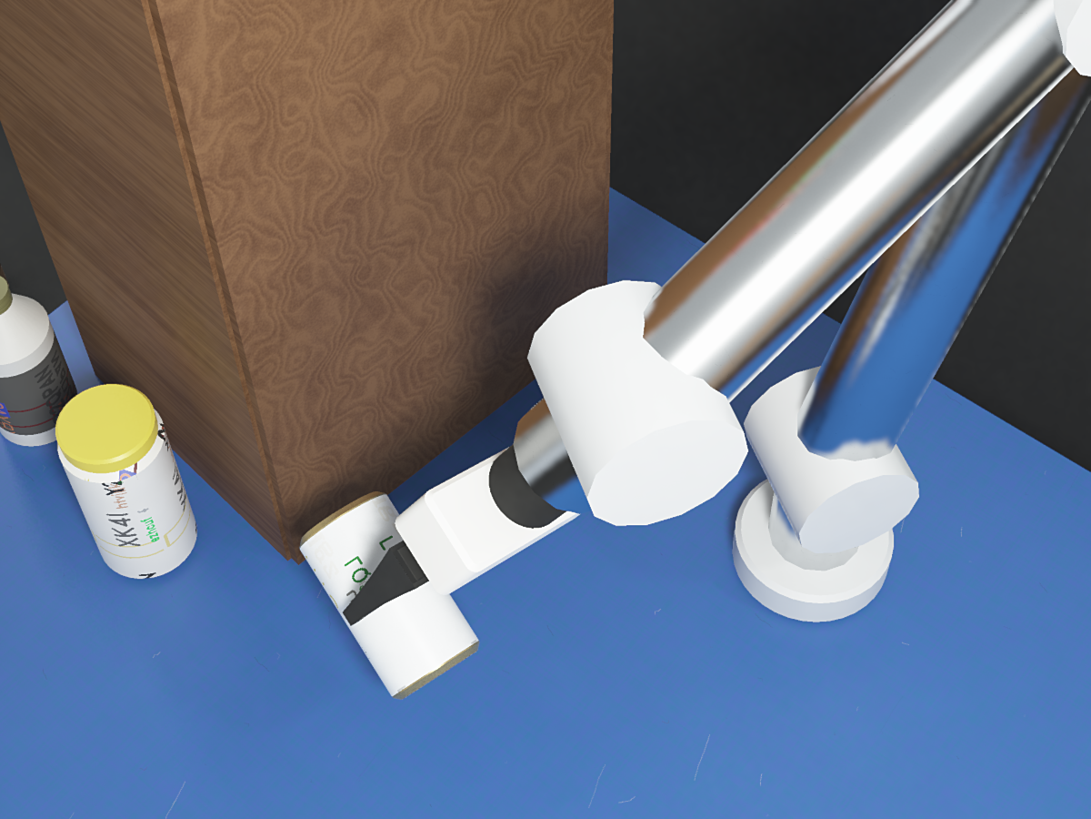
deeper of the can at (397, 627) and the spot at pixel (391, 457): the spot at pixel (391, 457)
deeper of the spot at pixel (158, 352) and the spot at pixel (52, 284): the spot at pixel (52, 284)
deeper of the jar at (126, 480) and the spot at pixel (376, 45): the jar at (126, 480)
deeper of the spot at pixel (129, 246) and the spot at pixel (826, 81): the spot at pixel (826, 81)
measured distance the can at (397, 627) to the jar at (126, 480): 0.22 m
the spot at pixel (441, 410) distance from lens: 1.29 m
Euclidean distance the spot at pixel (129, 246) to the spot at pixel (441, 410): 0.29 m
